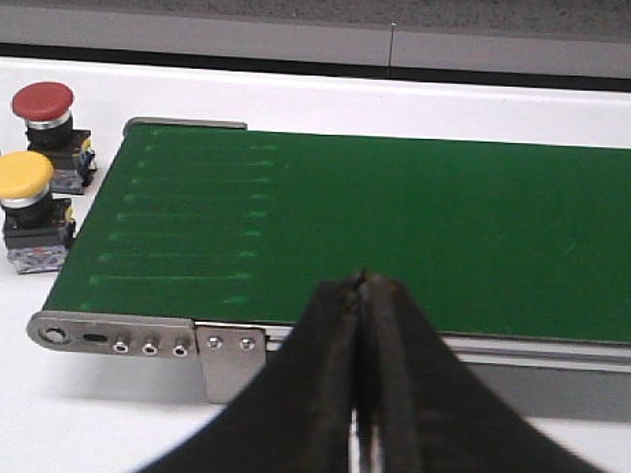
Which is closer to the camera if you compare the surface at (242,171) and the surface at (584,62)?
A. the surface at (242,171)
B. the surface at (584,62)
A. the surface at (242,171)
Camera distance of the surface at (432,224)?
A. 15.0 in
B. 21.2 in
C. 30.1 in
A. 15.0 in
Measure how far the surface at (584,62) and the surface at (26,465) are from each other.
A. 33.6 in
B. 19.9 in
B. 19.9 in
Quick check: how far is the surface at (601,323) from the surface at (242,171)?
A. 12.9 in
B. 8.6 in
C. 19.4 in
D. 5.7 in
B. 8.6 in
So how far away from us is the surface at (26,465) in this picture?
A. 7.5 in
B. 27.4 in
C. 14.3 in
C. 14.3 in
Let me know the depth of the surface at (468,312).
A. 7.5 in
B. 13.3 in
B. 13.3 in
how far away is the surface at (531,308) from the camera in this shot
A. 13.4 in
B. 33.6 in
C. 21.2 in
A. 13.4 in
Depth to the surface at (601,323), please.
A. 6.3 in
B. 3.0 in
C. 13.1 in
C. 13.1 in
